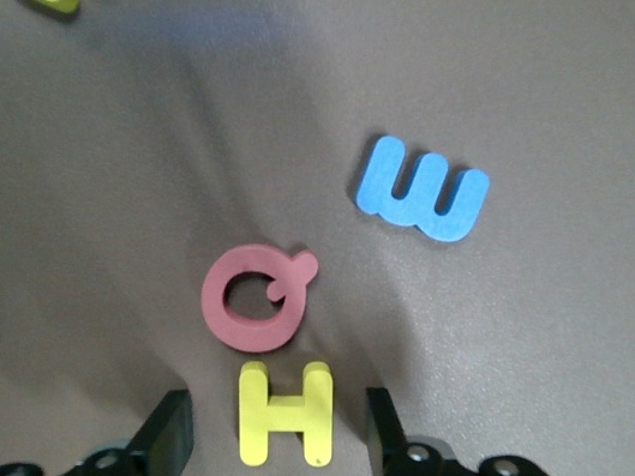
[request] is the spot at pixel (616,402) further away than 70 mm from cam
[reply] Yes.
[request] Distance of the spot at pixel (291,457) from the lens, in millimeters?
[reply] 155 mm, roughly.
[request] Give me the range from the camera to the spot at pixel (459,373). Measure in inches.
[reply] The spot at pixel (459,373) sits about 6.0 in away.
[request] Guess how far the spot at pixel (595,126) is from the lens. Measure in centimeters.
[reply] Maybe 14.7 cm.
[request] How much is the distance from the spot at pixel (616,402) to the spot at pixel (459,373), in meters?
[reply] They're about 0.054 m apart.
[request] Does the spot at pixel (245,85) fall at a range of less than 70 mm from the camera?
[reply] No.
